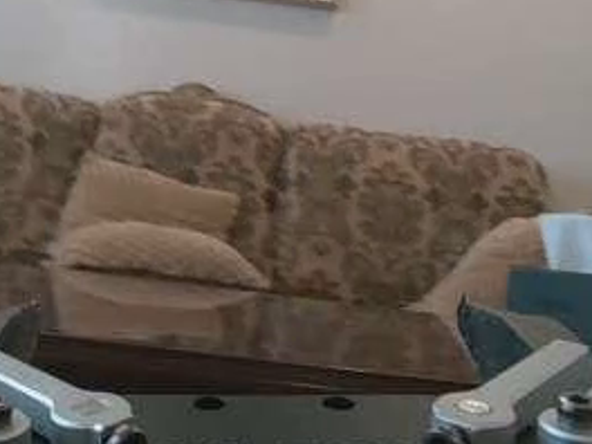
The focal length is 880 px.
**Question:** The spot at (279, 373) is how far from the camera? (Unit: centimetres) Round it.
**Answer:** 58 cm or so.

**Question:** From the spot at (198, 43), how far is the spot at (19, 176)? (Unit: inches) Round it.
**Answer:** Roughly 29 in.

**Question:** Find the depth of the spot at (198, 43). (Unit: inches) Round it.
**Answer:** It's 108 in away.

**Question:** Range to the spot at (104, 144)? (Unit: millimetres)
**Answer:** The camera is 2418 mm from the spot at (104, 144).

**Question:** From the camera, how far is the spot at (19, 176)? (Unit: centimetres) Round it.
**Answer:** Somewhere near 233 cm.

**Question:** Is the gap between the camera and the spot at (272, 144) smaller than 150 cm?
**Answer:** Nope

